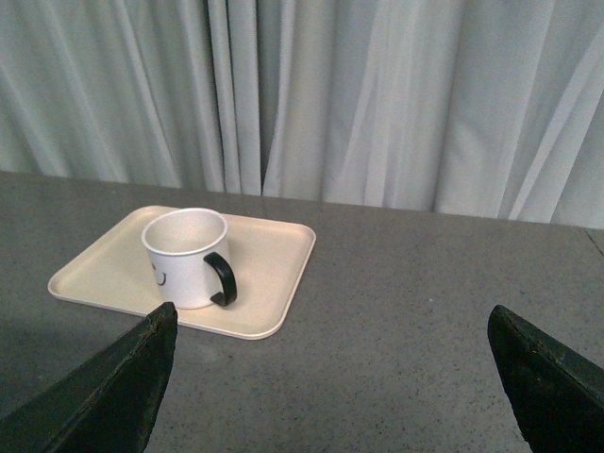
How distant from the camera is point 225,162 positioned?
0.669 meters

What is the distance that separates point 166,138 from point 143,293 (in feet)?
1.075

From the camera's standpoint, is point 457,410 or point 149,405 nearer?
point 149,405

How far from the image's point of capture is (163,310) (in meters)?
0.092

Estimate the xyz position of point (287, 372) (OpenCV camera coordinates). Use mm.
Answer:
(-15, 139, 370)

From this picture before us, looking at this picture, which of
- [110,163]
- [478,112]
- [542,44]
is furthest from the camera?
[110,163]

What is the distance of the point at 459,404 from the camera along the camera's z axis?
340 millimetres

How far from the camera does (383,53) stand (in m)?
0.503

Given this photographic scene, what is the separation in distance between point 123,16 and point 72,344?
1.555 feet

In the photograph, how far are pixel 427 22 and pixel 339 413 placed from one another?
0.483 meters

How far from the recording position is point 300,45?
543mm

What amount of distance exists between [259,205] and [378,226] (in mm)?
214

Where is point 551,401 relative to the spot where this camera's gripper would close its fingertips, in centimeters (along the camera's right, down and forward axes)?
(4.4, 1.3, -2.3)

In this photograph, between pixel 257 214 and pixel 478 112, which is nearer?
pixel 478 112

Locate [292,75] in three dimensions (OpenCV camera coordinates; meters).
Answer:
(-0.015, -0.235, 0.567)

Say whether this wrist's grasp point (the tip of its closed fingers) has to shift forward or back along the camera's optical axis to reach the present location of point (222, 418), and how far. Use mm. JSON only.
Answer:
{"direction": "forward", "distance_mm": 230}

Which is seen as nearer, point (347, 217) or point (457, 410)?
point (457, 410)

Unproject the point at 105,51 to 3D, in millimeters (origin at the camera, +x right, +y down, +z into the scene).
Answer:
(-330, -301, 623)

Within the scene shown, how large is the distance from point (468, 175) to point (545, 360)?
55.2 cm

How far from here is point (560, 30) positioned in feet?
1.471

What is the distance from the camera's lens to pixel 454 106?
53.5 cm

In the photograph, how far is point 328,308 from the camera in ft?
1.464

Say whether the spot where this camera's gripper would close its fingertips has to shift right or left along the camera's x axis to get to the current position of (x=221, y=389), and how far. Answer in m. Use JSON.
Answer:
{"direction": "left", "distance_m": 0.085}

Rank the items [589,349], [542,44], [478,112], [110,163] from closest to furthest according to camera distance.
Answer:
1. [589,349]
2. [542,44]
3. [478,112]
4. [110,163]

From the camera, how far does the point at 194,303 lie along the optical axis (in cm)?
43.8

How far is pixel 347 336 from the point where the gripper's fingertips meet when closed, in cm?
32.5

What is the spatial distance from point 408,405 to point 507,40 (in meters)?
0.444
